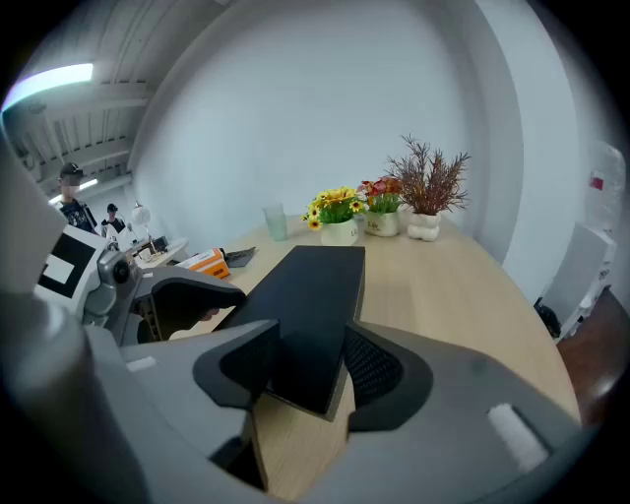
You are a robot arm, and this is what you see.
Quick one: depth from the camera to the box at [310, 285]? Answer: 13.9 cm
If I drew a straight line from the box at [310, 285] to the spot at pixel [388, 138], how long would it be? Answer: 83.1 cm
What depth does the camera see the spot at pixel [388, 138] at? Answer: 59.4 cm
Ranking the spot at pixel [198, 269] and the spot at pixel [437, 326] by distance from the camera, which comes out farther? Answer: The spot at pixel [198, 269]
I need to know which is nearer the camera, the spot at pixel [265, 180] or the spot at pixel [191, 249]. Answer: The spot at pixel [265, 180]
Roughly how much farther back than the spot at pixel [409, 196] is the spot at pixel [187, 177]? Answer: 80.9 cm
